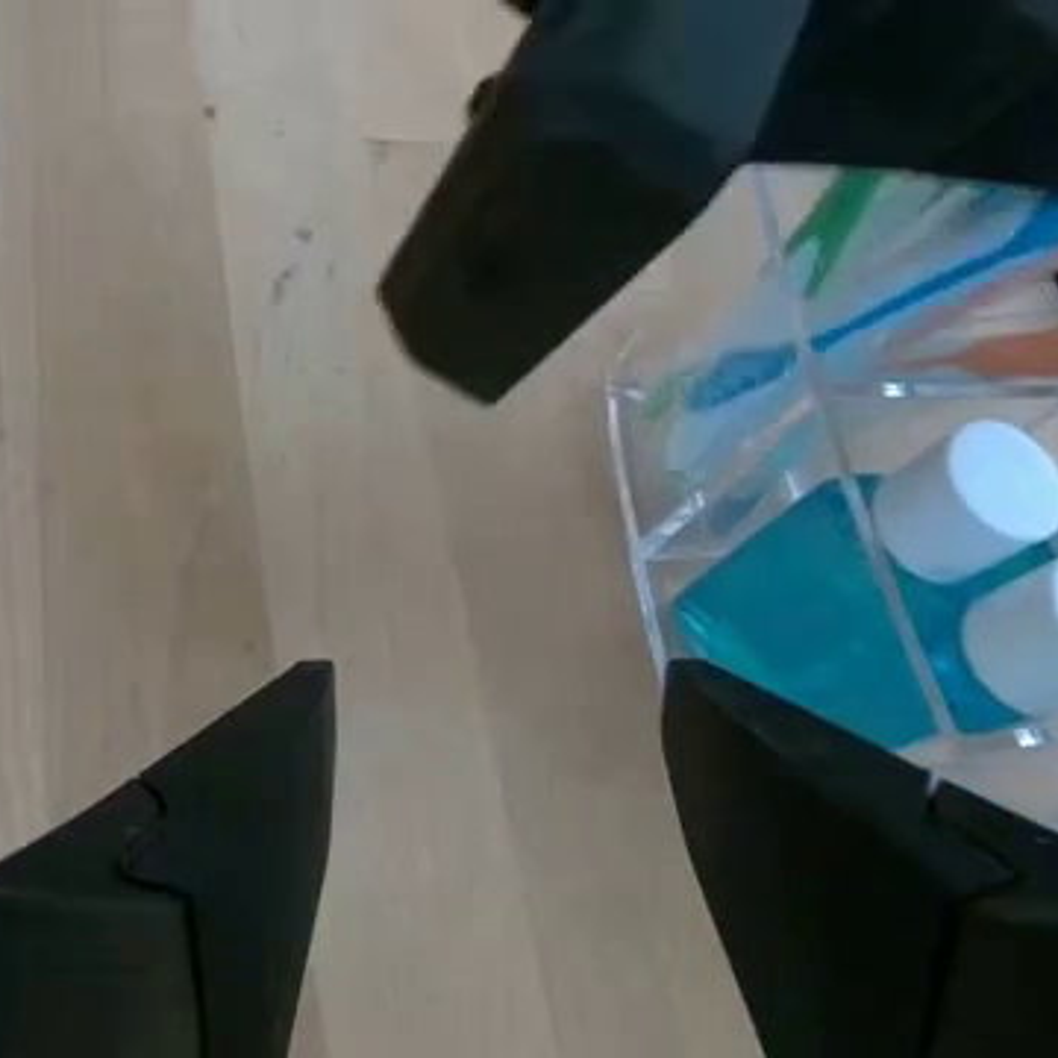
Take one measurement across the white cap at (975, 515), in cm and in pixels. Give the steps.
Physical size ~ 2.1 cm
Opposite edges: (939, 444), (997, 559)
Size in the image = sqrt((997 - 939)**2 + (559 - 444)**2) = 129 px
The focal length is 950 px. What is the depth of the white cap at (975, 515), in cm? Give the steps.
Distance = focal length * physical size / size in the image = 950 * 2.1 / 129 = 15.5 cm
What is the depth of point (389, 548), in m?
0.23
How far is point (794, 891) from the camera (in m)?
0.08
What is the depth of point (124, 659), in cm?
20.0
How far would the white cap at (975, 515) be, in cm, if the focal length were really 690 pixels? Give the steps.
Distance = focal length * physical size / size in the image = 690 * 2.1 / 129 = 11.2 cm
